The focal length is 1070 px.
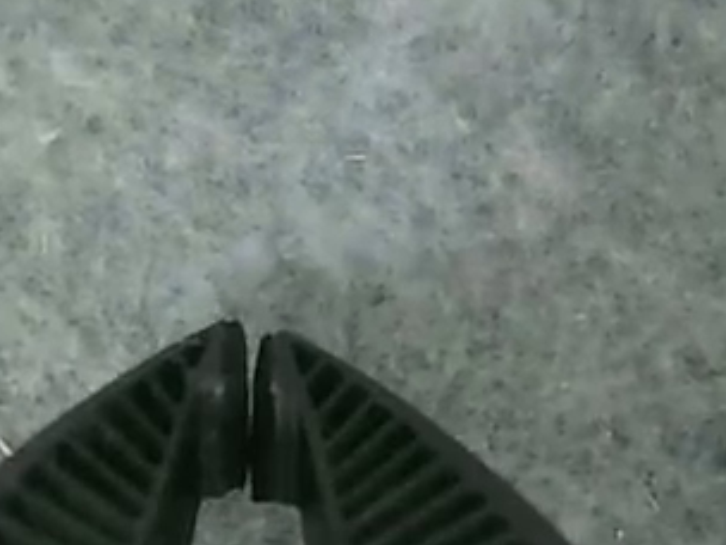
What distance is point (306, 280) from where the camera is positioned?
0.487ft

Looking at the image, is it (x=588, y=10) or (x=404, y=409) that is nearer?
(x=404, y=409)

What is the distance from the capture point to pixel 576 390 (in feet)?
0.522

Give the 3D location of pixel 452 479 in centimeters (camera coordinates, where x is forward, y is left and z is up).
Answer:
(10.6, -0.9, -2.0)

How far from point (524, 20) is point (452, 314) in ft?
0.145

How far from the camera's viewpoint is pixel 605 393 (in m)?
0.160

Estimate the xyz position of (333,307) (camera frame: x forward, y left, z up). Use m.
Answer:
(0.150, 0.004, -0.005)

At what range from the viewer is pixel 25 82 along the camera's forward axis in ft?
0.452

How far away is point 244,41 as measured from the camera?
0.477 ft

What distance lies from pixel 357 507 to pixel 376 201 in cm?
5.7

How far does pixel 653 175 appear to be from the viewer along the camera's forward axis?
0.162m

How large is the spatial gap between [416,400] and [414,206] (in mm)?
27

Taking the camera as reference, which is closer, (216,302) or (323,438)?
(323,438)

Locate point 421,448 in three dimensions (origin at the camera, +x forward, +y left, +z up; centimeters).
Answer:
(10.9, -0.6, -1.7)

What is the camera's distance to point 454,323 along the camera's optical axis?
15.4 cm

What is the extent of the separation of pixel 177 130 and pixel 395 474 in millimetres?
60

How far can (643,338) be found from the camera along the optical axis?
0.162 m

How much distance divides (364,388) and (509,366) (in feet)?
0.139

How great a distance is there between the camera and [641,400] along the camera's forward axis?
16.2 cm

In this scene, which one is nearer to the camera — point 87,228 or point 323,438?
point 323,438
